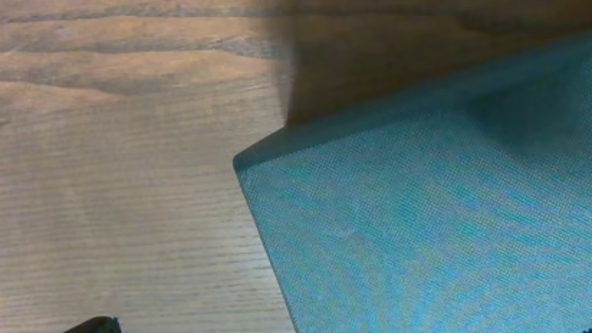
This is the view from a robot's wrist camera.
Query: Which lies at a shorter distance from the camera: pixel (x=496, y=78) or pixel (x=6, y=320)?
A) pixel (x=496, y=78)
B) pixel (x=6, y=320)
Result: A
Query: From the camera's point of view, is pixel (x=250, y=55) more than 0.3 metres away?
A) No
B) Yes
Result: A
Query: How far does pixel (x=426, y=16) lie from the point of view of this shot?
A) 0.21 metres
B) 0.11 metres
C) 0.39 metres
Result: A
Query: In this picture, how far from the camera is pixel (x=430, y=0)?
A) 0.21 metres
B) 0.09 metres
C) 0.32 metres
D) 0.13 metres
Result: A
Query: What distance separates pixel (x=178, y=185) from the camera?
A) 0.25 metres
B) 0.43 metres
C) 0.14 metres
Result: A
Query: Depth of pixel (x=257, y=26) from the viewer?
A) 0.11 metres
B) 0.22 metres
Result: B
